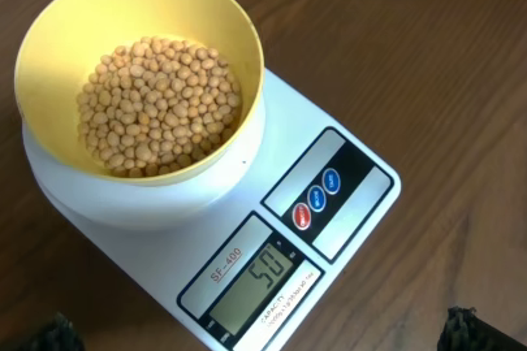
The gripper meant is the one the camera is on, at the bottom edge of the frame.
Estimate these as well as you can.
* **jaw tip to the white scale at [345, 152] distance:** 18.5 cm
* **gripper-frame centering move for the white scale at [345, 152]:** right by 5.1 cm; down by 2.2 cm
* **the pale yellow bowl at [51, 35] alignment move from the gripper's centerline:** left by 10.9 cm; up by 4.9 cm
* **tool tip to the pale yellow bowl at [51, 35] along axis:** 15.8 cm
